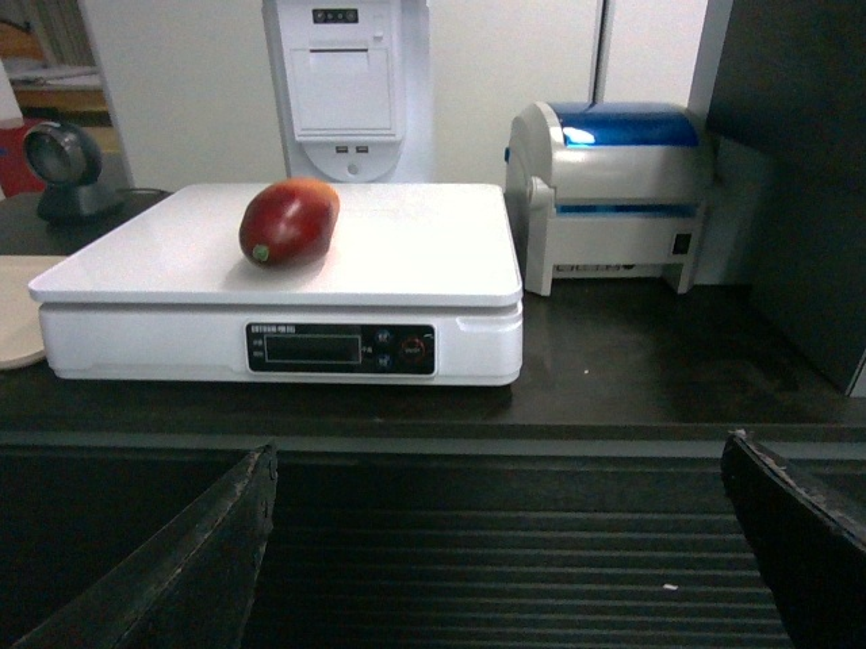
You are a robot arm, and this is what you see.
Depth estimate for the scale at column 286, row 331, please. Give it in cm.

37.8

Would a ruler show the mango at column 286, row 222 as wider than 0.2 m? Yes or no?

No.

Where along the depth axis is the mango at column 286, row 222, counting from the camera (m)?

0.367

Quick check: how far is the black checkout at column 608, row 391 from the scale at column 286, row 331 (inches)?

9.6

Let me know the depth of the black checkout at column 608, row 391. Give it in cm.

42.2

